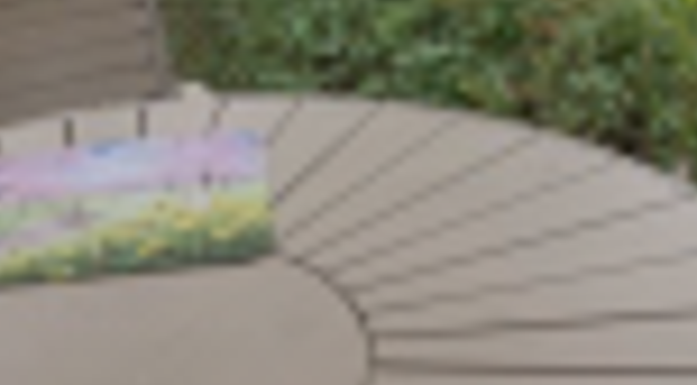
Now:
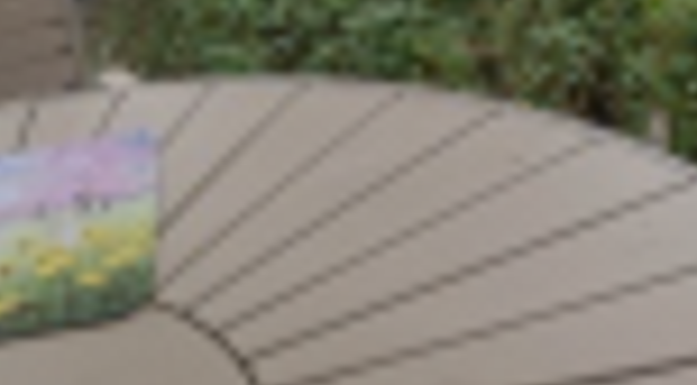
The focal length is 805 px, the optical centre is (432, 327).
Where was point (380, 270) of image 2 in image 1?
[447, 241]
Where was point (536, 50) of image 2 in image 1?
[573, 95]
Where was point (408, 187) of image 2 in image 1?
[467, 187]
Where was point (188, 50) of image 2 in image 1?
[242, 74]
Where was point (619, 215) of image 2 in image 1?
[629, 217]
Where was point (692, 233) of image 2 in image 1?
[685, 233]
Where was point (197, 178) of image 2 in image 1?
[299, 170]
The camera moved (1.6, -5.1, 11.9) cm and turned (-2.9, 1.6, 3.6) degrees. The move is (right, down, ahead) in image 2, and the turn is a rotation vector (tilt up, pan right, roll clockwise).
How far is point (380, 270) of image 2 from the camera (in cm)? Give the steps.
In image 1: (447, 241)
Lens distortion: small
Without the rotation = (447, 241) rotated by (2.9, -1.6, -3.6) degrees = (418, 199)
Disparity in y = 199 - 270 = -71 px
Pixels from centre = 199 - 327 = -128 px
Depth = (focal length * move down - pixels from centre * move ahead) / disparity = (805 * (-5.1) - (-128) * 11.9) / (-71) = (-4105.5 - (-1523.2)) / (-71) = -2582.3 / (-71) = 36.4 cm
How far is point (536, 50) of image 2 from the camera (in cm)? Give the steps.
In image 1: (573, 95)
Lens distortion: too large to triangulate
Estimated depth ~ 181.3 cm
